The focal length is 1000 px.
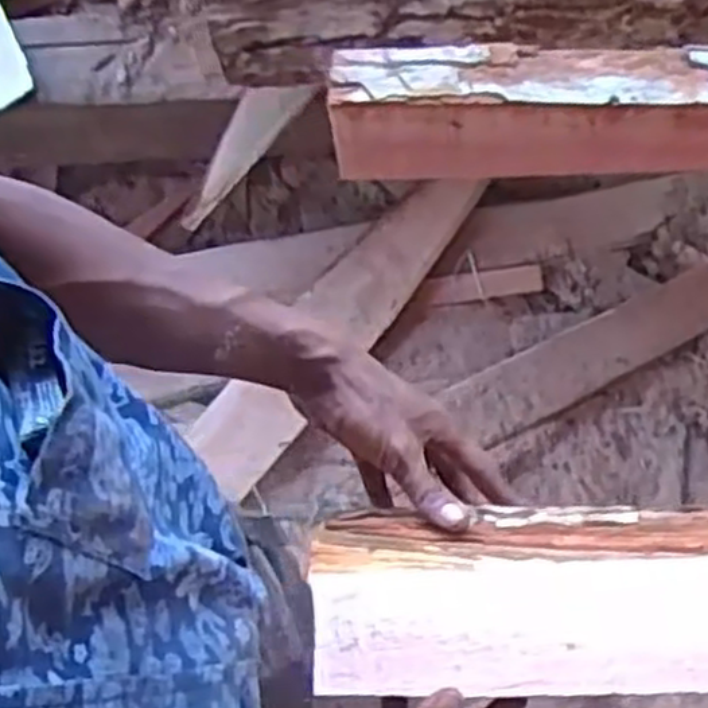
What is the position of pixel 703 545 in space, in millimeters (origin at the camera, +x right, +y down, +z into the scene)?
(190, 104, 536)

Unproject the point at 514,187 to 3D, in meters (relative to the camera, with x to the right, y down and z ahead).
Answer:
(0.233, -0.240, 1.427)

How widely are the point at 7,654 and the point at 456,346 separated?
118.1cm

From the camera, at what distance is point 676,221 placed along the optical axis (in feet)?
4.61

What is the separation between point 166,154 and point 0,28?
0.28m

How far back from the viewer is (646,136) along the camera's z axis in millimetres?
676

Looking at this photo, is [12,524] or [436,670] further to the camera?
[436,670]

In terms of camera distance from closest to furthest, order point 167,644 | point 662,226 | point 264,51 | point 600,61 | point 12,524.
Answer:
1. point 12,524
2. point 167,644
3. point 600,61
4. point 264,51
5. point 662,226

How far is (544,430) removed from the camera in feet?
4.67

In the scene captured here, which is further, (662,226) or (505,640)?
(662,226)

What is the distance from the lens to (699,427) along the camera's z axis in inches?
55.13

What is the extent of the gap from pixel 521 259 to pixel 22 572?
120.0 centimetres

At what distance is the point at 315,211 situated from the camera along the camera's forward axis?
1509 mm

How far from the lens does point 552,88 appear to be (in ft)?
2.14

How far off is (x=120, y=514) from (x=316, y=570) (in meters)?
0.20

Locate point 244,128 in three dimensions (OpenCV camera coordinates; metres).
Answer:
(-0.141, -0.291, 1.288)

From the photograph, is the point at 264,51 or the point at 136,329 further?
the point at 264,51

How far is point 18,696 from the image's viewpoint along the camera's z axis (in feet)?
0.97

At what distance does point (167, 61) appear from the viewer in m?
1.33

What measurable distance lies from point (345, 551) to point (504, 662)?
10.6 centimetres

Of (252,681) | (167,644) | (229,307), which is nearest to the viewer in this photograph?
(167,644)

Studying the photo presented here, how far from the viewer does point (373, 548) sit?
1.848 ft

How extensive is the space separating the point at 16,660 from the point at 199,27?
46.27 inches
